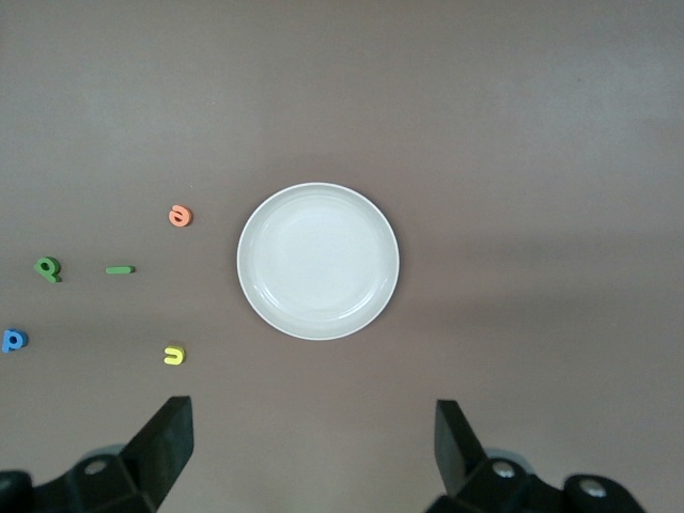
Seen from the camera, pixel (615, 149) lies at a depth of 50 centimeters.
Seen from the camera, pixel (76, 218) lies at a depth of 52 centimeters.
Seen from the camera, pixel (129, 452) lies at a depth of 11 centimeters.
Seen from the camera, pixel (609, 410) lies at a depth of 57 centimeters.
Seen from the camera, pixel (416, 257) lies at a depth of 53 centimeters.
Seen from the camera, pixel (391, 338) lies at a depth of 55 centimeters.
